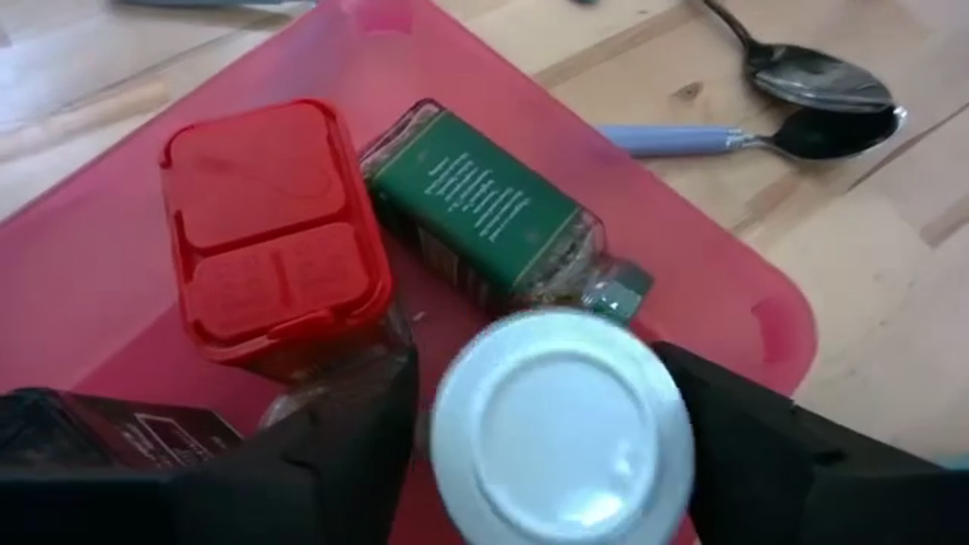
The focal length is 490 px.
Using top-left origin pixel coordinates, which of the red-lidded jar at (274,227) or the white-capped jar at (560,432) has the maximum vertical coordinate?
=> The white-capped jar.
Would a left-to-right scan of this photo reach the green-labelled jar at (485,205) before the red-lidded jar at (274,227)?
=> No.
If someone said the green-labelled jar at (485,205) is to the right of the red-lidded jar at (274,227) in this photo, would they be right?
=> Yes.
